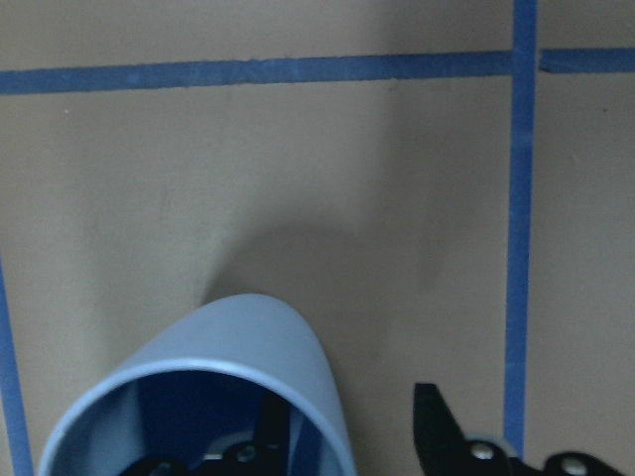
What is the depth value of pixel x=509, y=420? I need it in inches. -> 8.7 inches
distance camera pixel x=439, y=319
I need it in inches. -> 8.3 inches
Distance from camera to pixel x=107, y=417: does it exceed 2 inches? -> yep
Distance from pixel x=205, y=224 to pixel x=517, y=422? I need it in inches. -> 6.9 inches
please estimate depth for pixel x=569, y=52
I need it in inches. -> 7.6 inches
